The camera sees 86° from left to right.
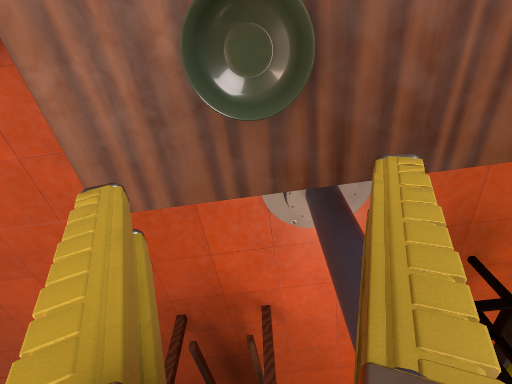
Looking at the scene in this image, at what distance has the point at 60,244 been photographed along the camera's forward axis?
9.7 centimetres

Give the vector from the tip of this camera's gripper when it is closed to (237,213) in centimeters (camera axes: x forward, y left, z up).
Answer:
(127.1, 9.3, -10.5)

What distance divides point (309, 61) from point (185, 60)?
13.7cm

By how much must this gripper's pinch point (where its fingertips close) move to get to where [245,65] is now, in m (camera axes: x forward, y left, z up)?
(0.200, 0.011, 0.167)

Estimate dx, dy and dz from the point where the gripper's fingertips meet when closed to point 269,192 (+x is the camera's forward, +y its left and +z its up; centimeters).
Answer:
(31.0, -2.5, 0.5)

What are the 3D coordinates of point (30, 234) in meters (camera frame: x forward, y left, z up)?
(1.463, 1.207, -0.227)

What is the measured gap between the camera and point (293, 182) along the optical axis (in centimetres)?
44.7

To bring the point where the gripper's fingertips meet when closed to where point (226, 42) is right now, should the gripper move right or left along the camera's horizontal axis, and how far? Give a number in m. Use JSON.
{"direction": "left", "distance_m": 0.033}

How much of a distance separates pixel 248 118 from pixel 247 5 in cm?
12.3

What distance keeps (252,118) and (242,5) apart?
0.12m

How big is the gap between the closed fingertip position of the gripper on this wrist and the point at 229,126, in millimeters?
271

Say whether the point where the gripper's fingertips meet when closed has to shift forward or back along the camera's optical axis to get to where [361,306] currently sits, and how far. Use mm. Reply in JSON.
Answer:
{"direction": "back", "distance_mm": 48}

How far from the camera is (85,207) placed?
0.382 ft

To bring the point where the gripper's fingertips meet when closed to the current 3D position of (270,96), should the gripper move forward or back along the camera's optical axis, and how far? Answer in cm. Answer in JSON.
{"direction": "forward", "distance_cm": 20.5}

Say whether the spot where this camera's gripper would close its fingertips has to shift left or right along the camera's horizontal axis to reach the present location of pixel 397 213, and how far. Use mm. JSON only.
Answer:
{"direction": "right", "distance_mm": 50}

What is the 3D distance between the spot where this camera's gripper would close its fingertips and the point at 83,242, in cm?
7.8

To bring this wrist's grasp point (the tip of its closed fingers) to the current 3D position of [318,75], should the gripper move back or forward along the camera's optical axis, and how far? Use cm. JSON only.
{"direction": "forward", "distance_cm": 21.5}

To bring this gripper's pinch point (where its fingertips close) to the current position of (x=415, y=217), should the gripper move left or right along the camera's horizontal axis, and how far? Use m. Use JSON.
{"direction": "right", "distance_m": 0.054}

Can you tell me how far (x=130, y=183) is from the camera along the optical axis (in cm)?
44.2

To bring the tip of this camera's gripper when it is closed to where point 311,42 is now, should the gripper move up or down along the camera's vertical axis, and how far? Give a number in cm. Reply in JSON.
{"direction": "up", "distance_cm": 16.6}
